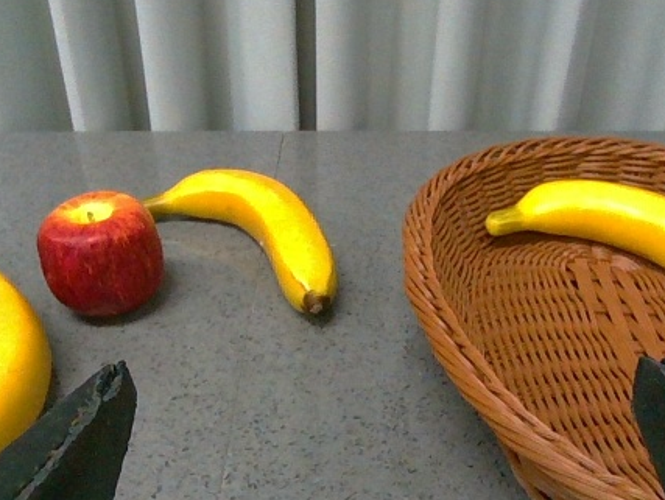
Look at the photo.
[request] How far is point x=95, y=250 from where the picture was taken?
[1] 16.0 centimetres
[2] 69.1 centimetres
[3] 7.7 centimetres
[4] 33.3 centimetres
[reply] 4
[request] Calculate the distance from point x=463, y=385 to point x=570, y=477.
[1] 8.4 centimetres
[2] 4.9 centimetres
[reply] 2
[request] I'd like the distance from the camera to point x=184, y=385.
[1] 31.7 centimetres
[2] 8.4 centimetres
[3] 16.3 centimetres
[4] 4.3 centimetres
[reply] 1
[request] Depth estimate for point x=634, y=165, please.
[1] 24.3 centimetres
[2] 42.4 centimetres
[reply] 2
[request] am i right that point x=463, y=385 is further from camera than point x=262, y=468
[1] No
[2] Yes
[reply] 1
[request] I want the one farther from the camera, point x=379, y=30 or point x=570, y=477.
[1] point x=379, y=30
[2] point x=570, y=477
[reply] 1
